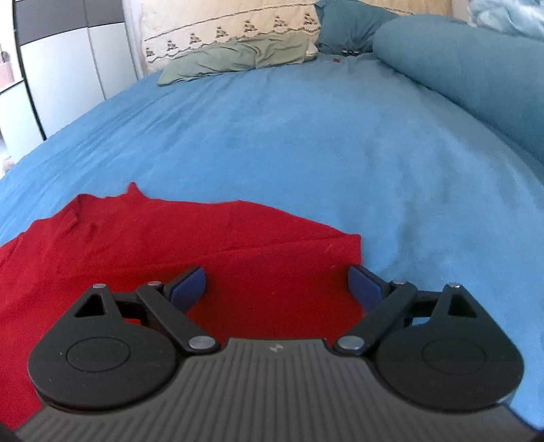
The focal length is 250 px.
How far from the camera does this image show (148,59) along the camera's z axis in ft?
3.500

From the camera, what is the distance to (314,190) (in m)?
0.203

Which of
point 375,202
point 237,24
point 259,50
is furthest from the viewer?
point 237,24

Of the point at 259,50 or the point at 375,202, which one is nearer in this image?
the point at 375,202

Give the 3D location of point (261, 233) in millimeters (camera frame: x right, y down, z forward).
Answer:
(-9, 11, 162)

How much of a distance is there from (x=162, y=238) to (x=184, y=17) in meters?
1.362

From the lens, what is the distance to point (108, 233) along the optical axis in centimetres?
18.6

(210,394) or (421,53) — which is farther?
(421,53)

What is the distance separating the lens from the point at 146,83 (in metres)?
1.017

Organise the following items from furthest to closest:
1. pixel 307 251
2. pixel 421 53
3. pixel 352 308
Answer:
pixel 421 53, pixel 307 251, pixel 352 308

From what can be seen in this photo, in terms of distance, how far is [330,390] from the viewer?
4.3 centimetres

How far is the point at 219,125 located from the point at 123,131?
28.5cm

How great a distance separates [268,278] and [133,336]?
90mm

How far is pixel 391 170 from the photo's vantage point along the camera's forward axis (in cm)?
20.8

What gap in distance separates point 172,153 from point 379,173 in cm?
25.9

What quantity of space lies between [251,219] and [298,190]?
0.054 m

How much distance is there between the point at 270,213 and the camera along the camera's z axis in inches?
6.98

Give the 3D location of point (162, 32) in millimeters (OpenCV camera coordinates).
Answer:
(-606, -992, 982)

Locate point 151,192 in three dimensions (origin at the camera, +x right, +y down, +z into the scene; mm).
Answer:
(-129, -26, 240)

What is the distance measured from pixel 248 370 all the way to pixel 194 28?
142.6 centimetres

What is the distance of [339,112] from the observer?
34.1 cm

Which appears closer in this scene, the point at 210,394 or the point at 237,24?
the point at 210,394

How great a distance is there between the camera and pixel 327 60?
2.610 ft
